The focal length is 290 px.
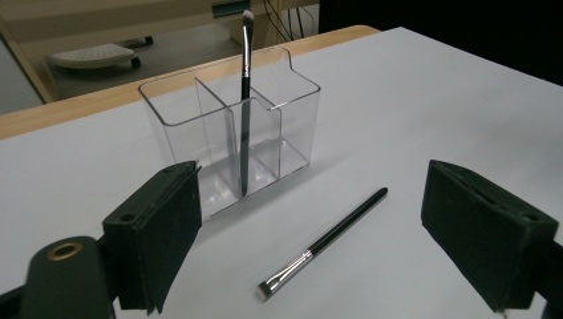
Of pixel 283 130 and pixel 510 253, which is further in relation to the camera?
pixel 283 130

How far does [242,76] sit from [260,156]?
0.065 m

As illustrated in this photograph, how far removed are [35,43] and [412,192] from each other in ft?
4.607

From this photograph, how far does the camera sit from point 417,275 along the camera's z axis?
211 millimetres

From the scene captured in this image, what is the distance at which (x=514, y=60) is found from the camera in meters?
0.955

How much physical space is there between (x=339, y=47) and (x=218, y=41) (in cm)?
173.4

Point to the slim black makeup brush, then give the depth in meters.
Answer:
[321,242], 0.224 meters

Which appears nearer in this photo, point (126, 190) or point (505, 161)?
point (126, 190)

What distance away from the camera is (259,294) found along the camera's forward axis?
198 millimetres

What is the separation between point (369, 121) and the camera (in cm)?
35.3

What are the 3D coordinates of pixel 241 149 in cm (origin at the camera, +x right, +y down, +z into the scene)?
(-3.1, -0.7, 21.7)

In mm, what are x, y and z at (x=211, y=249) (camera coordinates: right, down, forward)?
(-54, 70, 223)

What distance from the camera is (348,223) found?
238 millimetres

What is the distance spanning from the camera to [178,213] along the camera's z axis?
8.0 centimetres

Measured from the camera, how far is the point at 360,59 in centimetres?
48.3

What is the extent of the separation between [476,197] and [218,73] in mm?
208

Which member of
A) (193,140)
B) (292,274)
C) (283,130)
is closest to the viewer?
(193,140)

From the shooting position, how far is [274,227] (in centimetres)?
23.9
